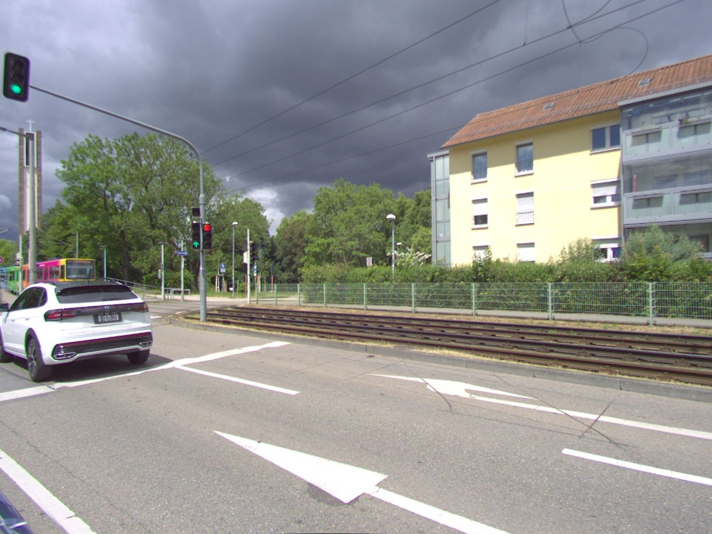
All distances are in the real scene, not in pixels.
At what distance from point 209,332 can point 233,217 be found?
5124 centimetres

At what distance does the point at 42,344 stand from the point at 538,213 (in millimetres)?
22674

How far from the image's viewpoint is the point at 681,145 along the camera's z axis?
60.7ft

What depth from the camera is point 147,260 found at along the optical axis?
43.8 m

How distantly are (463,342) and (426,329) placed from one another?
2.89m

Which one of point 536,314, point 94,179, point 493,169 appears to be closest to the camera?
point 536,314

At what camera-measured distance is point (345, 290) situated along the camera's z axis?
2263cm

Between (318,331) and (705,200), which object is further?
(705,200)

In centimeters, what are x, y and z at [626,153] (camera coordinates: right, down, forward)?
(1160, -474, 1968)

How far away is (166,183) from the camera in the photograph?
54354 mm

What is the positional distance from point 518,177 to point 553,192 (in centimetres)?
206

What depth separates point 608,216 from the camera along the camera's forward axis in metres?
21.7

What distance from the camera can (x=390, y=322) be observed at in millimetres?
13963

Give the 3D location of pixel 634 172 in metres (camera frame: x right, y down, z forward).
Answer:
(12.73, -4.20, 21.03)

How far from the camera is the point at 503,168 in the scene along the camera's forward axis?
24.9 m

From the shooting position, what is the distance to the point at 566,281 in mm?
15249

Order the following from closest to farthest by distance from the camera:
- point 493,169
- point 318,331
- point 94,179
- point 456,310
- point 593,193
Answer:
point 318,331, point 456,310, point 593,193, point 493,169, point 94,179

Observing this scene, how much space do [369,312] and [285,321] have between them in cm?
360

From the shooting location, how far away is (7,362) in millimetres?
7741

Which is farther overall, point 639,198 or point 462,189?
point 462,189

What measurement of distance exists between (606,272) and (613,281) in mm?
370

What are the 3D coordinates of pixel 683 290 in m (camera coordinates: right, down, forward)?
(9.48, 0.66, 13.40)

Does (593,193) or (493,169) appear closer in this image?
(593,193)
